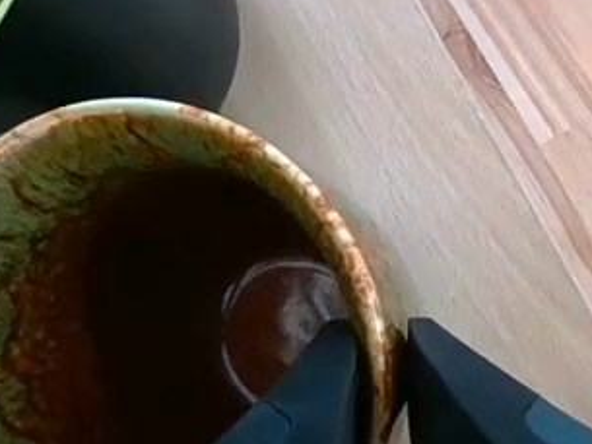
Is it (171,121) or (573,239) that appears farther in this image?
(573,239)

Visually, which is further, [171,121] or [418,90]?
[418,90]

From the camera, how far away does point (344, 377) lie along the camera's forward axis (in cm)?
8.1

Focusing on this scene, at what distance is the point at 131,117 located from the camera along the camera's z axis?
0.105 metres

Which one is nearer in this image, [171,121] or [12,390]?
[171,121]

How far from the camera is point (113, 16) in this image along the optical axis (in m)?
0.160

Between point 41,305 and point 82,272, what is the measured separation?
1.2cm

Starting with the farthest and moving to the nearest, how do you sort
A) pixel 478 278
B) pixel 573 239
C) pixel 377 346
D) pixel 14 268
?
pixel 573 239 > pixel 478 278 > pixel 14 268 > pixel 377 346

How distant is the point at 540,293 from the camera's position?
22.7 cm

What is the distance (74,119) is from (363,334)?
5.8cm

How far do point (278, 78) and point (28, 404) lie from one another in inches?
6.90

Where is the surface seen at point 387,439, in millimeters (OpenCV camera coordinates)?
(14, 32, 92)

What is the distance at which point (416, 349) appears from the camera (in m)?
0.094

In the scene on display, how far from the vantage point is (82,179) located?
12.6cm

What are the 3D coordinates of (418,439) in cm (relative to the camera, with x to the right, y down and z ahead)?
(1.9, 3.3, 9.4)

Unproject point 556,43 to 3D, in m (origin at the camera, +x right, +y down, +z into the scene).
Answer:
(0.138, -0.095, 0.330)

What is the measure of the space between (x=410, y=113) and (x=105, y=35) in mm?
124

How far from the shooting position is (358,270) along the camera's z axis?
0.091m

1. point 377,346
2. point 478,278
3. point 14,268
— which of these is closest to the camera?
point 377,346

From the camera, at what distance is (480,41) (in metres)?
0.346

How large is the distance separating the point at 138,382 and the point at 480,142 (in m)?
0.151

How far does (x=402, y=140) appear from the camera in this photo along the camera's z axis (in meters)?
0.245

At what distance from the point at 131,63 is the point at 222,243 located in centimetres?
5.5
